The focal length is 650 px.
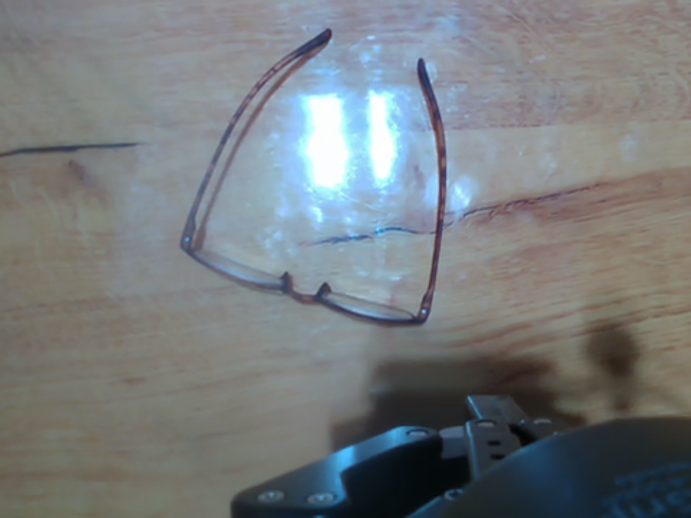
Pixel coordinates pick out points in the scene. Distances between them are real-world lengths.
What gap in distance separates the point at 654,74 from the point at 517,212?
10.4cm

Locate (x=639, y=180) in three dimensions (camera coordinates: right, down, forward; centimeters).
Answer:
(15.9, -4.2, 34.6)

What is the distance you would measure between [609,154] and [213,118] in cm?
21.5

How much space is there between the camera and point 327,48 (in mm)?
353

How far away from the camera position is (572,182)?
0.35 metres

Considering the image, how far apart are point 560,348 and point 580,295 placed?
3.1 centimetres

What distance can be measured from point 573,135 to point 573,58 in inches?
1.63

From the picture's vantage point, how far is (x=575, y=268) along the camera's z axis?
0.35 m

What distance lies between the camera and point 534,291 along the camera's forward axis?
351 millimetres

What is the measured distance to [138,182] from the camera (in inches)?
14.19

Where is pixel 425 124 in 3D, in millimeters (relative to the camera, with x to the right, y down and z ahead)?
(43, -73, 351)

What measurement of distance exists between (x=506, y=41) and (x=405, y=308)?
154mm

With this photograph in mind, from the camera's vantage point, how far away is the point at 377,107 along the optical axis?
0.35 metres

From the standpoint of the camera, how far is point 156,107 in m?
0.36

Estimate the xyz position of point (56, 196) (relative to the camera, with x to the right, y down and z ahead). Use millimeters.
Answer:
(-156, -34, 363)

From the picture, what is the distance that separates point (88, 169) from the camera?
36.2 cm

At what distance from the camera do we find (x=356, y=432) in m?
0.36

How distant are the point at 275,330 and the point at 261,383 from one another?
0.03m
